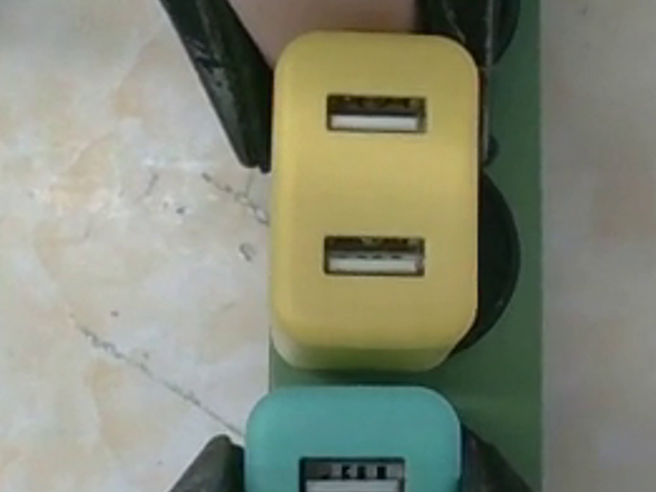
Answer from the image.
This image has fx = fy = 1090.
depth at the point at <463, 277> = 132 mm
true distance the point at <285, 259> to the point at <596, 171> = 106 mm
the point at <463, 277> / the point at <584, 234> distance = 94 mm
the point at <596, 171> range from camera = 220 mm
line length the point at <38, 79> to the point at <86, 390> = 65 mm
